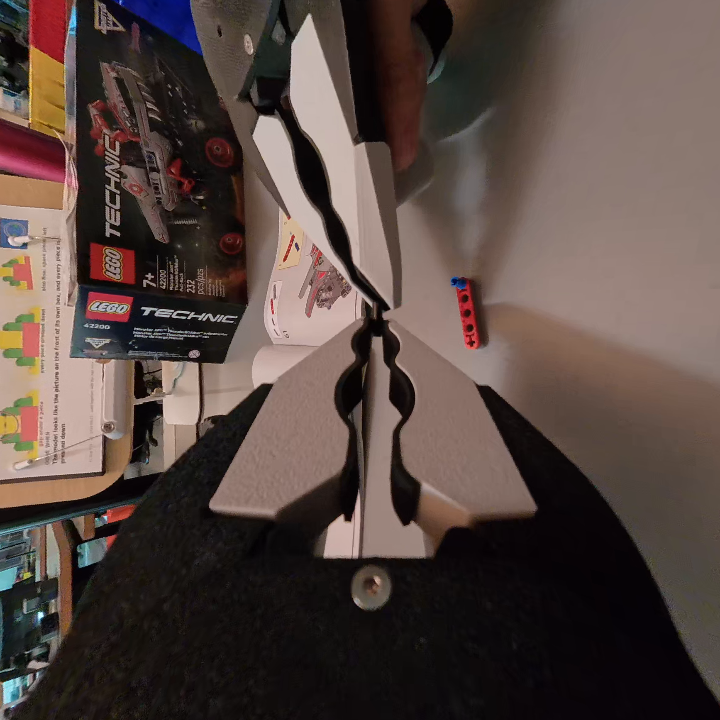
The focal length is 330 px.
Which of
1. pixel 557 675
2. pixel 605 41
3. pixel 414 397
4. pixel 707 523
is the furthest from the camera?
pixel 605 41

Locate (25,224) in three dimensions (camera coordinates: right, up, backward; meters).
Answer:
(-0.351, 0.144, -0.369)

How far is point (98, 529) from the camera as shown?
1646mm

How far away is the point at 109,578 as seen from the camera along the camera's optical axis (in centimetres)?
5.6

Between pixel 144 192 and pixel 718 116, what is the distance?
0.383m

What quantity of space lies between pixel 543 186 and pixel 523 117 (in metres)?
0.038

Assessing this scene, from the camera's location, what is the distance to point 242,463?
0.245ft

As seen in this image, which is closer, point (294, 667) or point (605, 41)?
point (294, 667)

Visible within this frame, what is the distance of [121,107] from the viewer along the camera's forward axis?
30.3 centimetres

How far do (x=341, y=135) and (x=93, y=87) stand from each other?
0.317m

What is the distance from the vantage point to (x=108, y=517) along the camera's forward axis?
2.895m

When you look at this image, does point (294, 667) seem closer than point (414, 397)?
Yes

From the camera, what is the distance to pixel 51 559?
154.8 centimetres

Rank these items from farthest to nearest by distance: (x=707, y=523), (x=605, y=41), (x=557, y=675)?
(x=605, y=41) > (x=707, y=523) > (x=557, y=675)

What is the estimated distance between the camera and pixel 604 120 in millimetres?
137

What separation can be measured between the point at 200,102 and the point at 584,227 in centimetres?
39.5

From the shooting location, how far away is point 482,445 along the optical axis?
7.7 cm

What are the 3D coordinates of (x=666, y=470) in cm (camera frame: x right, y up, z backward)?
(11.7, -4.2, -12.2)

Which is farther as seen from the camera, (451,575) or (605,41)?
(605,41)

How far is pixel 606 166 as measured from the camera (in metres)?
0.136

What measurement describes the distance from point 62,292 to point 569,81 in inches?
18.64

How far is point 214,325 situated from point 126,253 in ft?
0.330

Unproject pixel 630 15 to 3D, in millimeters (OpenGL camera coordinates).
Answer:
(111, 140, -130)
